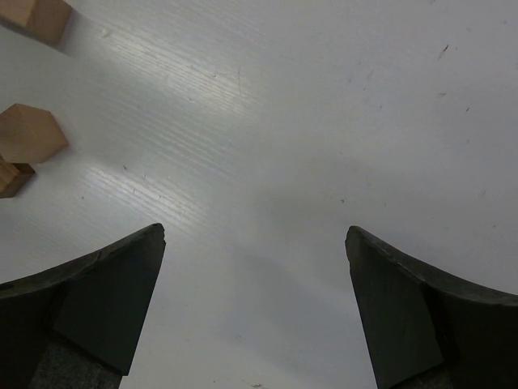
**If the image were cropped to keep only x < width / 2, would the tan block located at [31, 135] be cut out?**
No

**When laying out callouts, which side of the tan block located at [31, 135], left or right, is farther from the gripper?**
Left

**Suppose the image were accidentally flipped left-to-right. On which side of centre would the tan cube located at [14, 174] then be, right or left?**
Right

